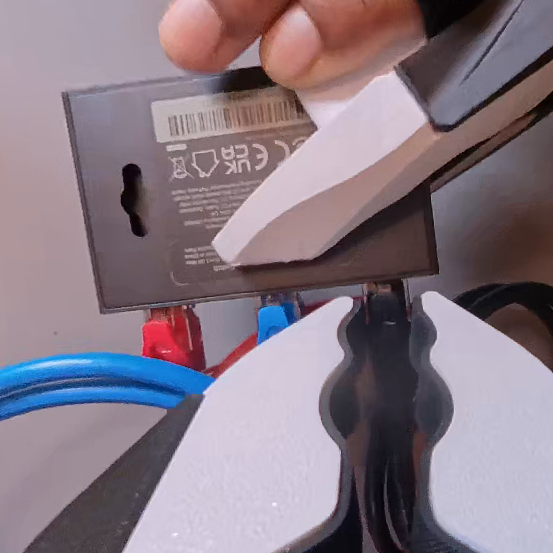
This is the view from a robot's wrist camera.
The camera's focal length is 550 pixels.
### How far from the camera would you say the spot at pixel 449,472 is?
About 7.3 centimeters.

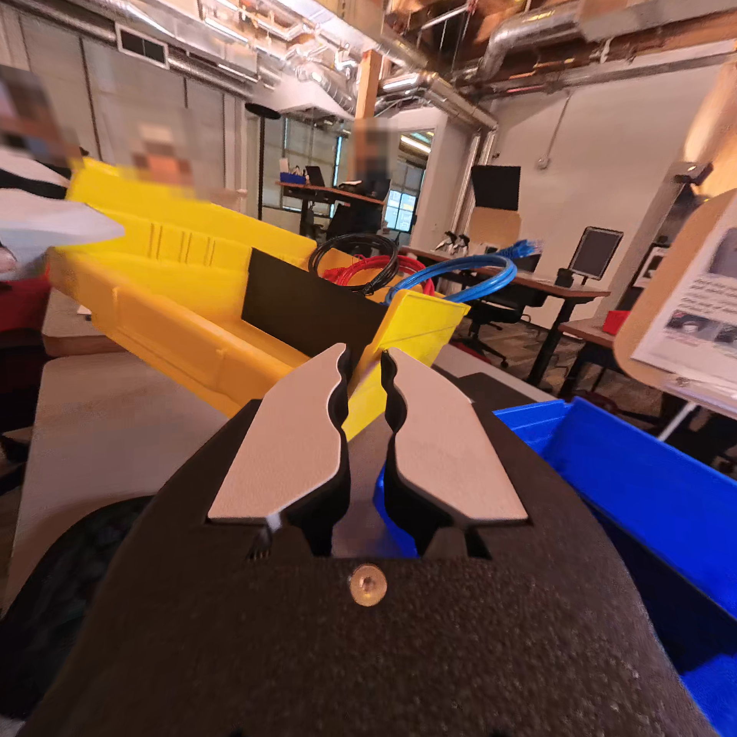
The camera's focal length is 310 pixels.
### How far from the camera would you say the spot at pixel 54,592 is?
About 18.7 centimeters.

